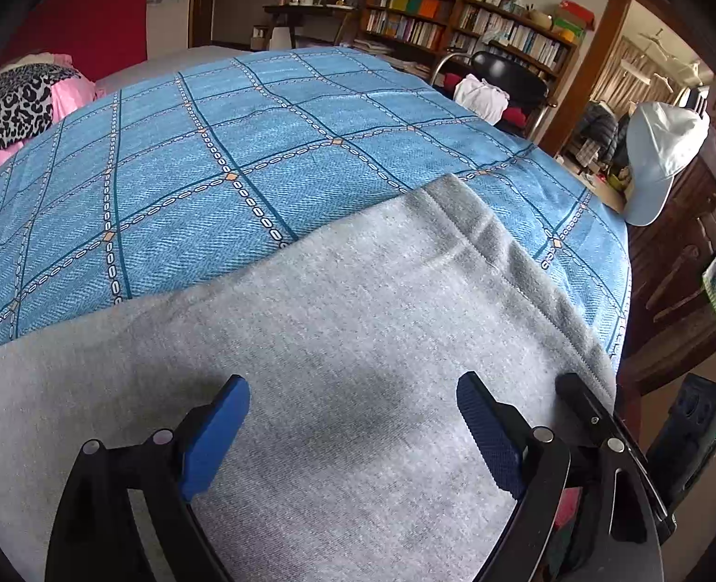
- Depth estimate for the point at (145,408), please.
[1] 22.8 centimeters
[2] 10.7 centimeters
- 2
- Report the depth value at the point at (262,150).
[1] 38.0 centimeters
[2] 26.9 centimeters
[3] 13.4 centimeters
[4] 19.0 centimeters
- 2
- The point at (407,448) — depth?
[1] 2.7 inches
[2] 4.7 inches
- 2
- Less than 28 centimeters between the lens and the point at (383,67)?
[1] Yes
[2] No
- 2
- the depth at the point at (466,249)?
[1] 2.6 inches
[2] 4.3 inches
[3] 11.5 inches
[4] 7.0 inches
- 4
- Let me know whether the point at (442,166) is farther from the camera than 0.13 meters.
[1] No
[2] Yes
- 2
